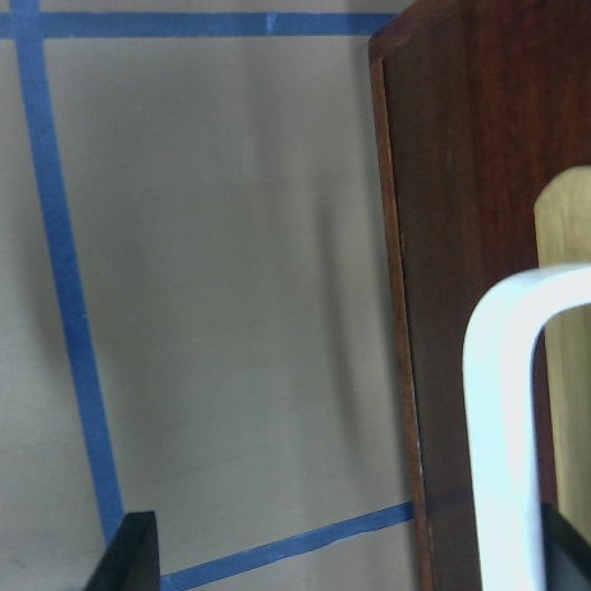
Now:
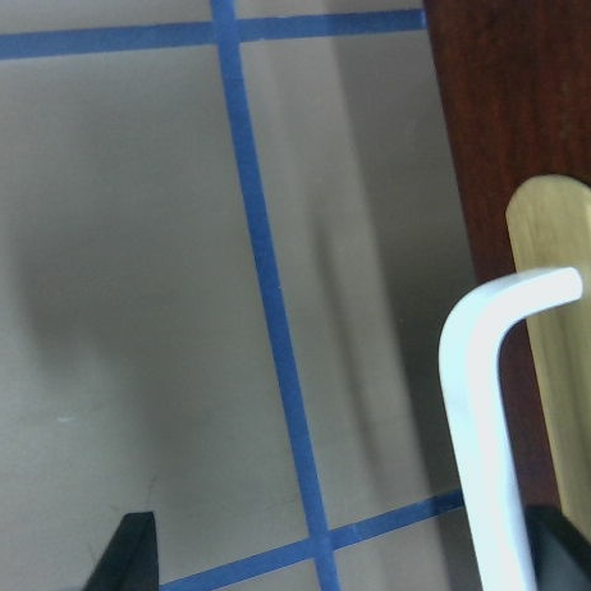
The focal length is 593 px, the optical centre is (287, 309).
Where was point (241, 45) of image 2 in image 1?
[45, 42]
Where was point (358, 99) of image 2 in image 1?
[187, 109]
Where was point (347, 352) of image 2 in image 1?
[165, 388]
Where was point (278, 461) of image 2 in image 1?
[79, 505]
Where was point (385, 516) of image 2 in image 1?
[205, 564]
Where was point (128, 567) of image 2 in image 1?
on the gripper
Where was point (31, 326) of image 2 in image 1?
out of view
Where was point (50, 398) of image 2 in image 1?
out of view
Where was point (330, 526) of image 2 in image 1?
hidden
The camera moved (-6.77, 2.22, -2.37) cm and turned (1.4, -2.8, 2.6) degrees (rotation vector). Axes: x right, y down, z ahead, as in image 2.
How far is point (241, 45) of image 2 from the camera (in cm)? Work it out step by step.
Match in image 1: (45, 42)
Lens distortion: small
With the camera's turn undone = (45, 42) rotated by (-1.4, 2.8, -2.6) degrees = (69, 74)
Shift in x = 69 - 241 = -172 px
Pixels from centre = 69 - 287 = -218 px
Depth = (focal length * move right - pixels from centre * move ahead) / shift = (593 * (-6.77) - (-218) * (-2.37)) / (-172) = (-4014.61 - 516.66) / (-172) = -4531.27 / (-172) = 26.3 cm
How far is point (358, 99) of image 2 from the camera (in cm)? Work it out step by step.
Match in image 1: (187, 109)
Lens distortion: small
With the camera's turn undone = (187, 109) rotated by (-1.4, 2.8, -2.6) degrees = (209, 130)
Shift in x = 209 - 358 = -149 px
Pixels from centre = 209 - 287 = -78 px
Depth = (focal length * move right - pixels from centre * move ahead) / shift = (593 * (-6.77) - (-78) * (-2.37)) / (-149) = (-4014.61 - 184.86) / (-149) = -4199.47 / (-149) = 28.2 cm
